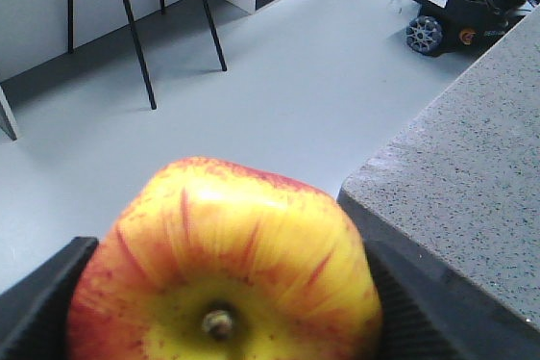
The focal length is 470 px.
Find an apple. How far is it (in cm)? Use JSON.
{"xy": [227, 289], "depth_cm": 9.1}
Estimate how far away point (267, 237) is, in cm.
8.9
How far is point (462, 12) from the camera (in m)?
1.850
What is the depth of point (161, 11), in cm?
219.8
